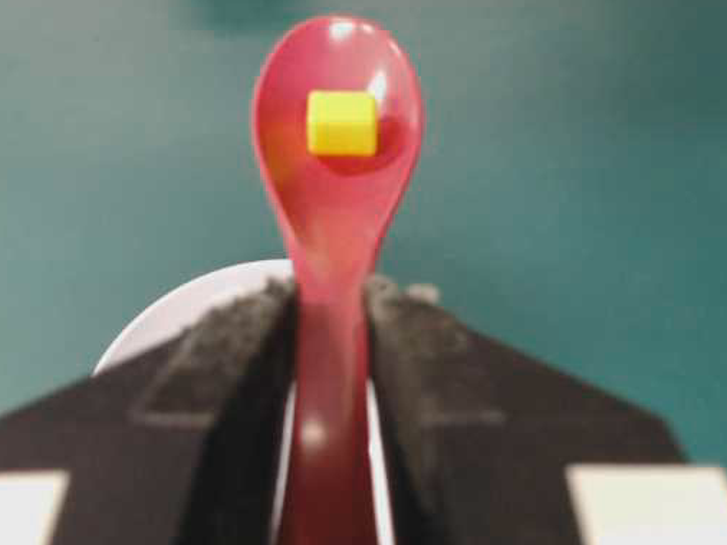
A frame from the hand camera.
the surface at (589, 107) depth (from camera) (m):
0.521
depth at the surface at (707, 235) (m):
0.473
true distance the surface at (589, 107) to the surface at (9, 92) (m):
0.327
the surface at (9, 92) observed depth (m):
0.528
